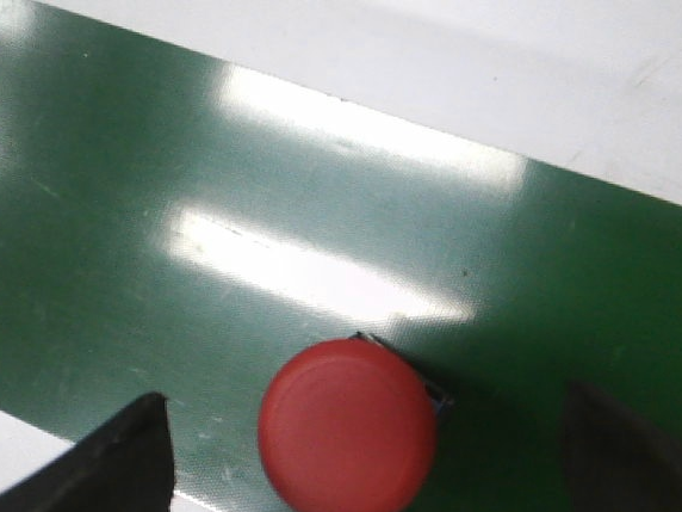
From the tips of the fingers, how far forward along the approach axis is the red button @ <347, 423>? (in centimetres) 0.8
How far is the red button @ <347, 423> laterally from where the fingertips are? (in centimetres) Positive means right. -0.6
